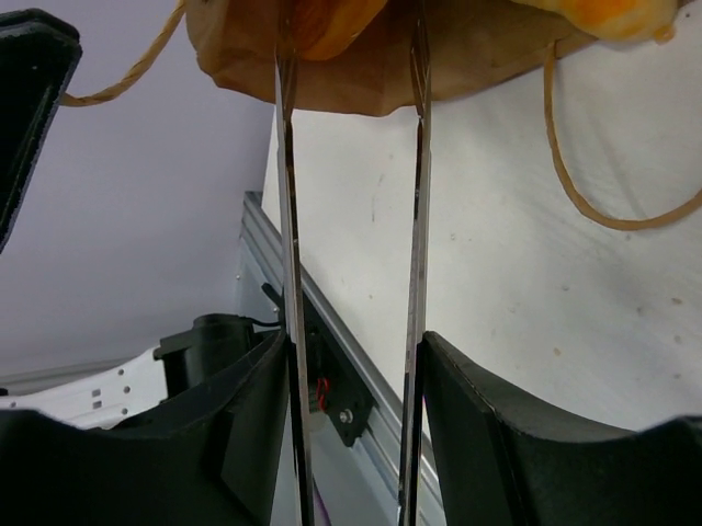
[request] Annotating this image, I draw a line starting at the croissant near (x=620, y=21) and ending at the gripper. Does it head right or left?
[reply] left
[request] To measure how far the croissant near (x=620, y=21) is from the gripper, holding the tape's zero end at the gripper, which way would the tape run as seen from the camera, left or right?
[reply] right
[request] Where should a robot be, left or right of the tan loop handle near (x=586, y=208), to pull it away from the side edge of the picture it's nearest?
[reply] left
[request] Scanning this image left to right, as in English, would you reach the tan loop handle near (x=586, y=208) before or after the centre?
[reply] after
